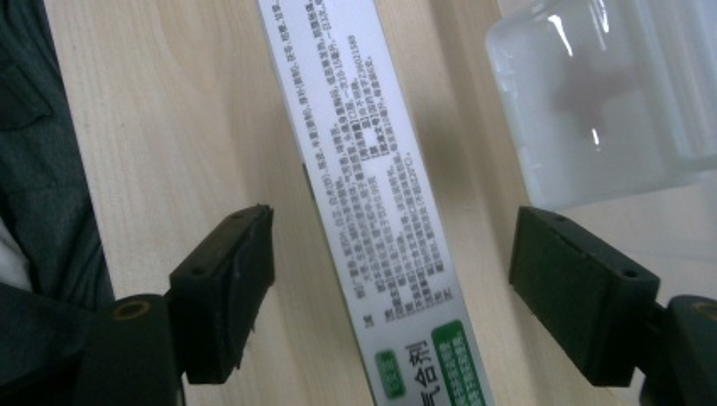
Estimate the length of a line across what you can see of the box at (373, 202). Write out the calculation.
Real size ≈ 2.6 cm
Edge pixels: (322, 218), (429, 186)
Apparent size = sqrt((429 - 322)^2 + (218 - 186)^2) = 112 px
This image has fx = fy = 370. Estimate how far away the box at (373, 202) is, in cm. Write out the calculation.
Depth = focal length * real size / apparent size = 370 * 2.6 / 112 = 8.6 cm
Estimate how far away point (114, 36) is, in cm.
17.0
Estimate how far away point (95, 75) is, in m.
0.169
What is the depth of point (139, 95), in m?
0.171
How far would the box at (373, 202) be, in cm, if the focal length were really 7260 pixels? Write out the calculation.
Depth = focal length * real size / apparent size = 7260 * 2.6 / 112 = 168.5 cm
